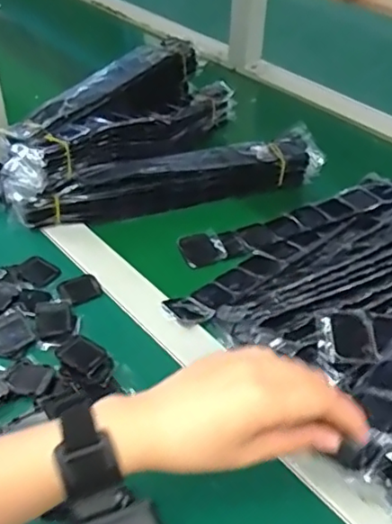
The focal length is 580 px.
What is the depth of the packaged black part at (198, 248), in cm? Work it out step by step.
Edge pixels: (181, 254), (221, 243)
Real size ≈ 4.3 cm
Apparent size = sqrt((221 - 181)^2 + (254 - 243)^2) = 41 px
Distance from the camera = focal length * real size / apparent size = 580 * 4.3 / 41 = 60.8 cm
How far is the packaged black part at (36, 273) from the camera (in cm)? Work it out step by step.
Edge pixels: (21, 262), (52, 281)
Real size ≈ 3.6 cm
Apparent size = sqrt((52 - 21)^2 + (281 - 262)^2) = 36 px
Distance from the camera = focal length * real size / apparent size = 580 * 3.6 / 36 = 58.0 cm
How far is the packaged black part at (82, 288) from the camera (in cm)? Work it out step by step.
Edge pixels: (59, 297), (98, 282)
Real size ≈ 4.1 cm
Apparent size = sqrt((98 - 59)^2 + (297 - 282)^2) = 42 px
Distance from the camera = focal length * real size / apparent size = 580 * 4.1 / 42 = 56.6 cm
